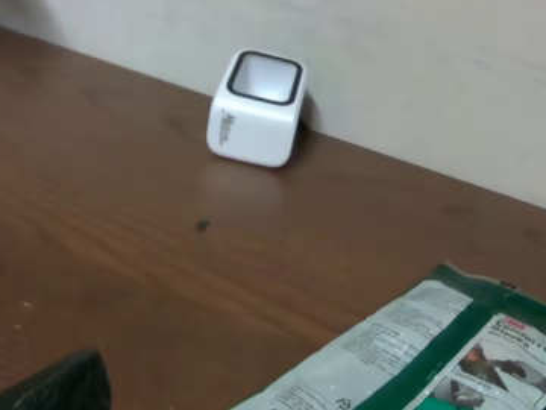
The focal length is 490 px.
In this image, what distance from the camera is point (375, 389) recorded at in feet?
0.904

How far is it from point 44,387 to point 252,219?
36.1 cm

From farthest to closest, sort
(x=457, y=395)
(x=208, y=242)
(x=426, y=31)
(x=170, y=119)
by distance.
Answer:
1. (x=170, y=119)
2. (x=426, y=31)
3. (x=208, y=242)
4. (x=457, y=395)

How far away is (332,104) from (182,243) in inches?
11.90

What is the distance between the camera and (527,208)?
21.77 inches

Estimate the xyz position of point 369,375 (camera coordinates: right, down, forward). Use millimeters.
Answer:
(57, 102, 287)

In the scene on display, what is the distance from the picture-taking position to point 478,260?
44.1cm

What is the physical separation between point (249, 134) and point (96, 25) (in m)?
0.333

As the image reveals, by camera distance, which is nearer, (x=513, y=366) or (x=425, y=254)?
(x=513, y=366)

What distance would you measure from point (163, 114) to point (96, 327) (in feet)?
1.088

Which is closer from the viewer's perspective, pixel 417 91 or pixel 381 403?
pixel 381 403

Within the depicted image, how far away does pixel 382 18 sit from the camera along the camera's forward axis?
541 millimetres

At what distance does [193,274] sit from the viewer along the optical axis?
1.219ft

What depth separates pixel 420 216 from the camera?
0.493 m

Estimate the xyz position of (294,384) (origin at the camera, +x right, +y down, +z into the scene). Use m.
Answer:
(0.013, 0.103, 0.283)

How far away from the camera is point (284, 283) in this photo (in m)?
0.377

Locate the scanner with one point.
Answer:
(258, 108)

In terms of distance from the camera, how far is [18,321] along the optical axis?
315 millimetres
